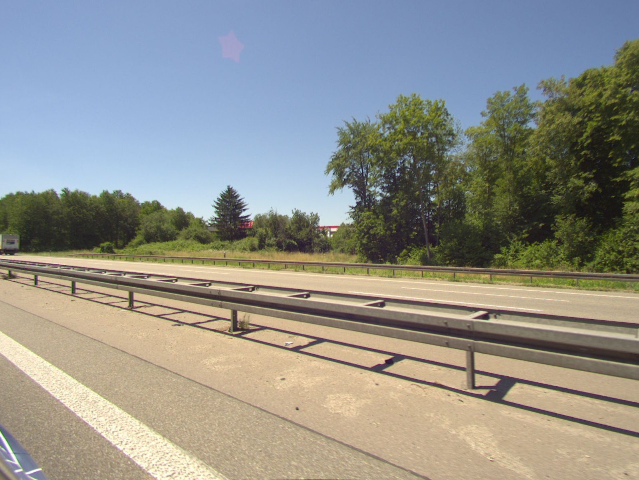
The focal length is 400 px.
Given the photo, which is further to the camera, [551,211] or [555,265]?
[551,211]

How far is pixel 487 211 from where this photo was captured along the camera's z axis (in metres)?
42.1

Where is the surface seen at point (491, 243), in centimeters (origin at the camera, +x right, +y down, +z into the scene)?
(1687, 30, 3923)

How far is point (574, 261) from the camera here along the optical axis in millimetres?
34049

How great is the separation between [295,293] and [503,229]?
31.7m

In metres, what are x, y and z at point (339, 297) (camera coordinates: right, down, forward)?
(0.61, 1.69, 12.18)

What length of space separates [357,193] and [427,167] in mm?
9658

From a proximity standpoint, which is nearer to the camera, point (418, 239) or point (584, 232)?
point (584, 232)

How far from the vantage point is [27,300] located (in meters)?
10.6

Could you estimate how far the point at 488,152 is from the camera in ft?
144

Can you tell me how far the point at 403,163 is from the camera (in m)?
48.6

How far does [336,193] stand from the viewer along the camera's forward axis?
50.3 m

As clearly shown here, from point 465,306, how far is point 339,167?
3844cm

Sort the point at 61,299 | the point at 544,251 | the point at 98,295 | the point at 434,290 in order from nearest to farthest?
the point at 61,299 < the point at 98,295 < the point at 434,290 < the point at 544,251

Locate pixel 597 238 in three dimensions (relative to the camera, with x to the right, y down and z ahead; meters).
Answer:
(23.28, -0.11, 33.50)

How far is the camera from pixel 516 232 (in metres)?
40.0

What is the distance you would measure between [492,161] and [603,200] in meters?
11.0

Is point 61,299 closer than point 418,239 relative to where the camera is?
Yes

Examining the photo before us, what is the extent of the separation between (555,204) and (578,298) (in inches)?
1299

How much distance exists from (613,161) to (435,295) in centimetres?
3757

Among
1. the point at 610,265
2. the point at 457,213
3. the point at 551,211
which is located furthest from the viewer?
the point at 457,213

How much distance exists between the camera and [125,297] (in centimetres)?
1143

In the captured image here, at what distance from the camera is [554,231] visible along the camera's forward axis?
40891 mm
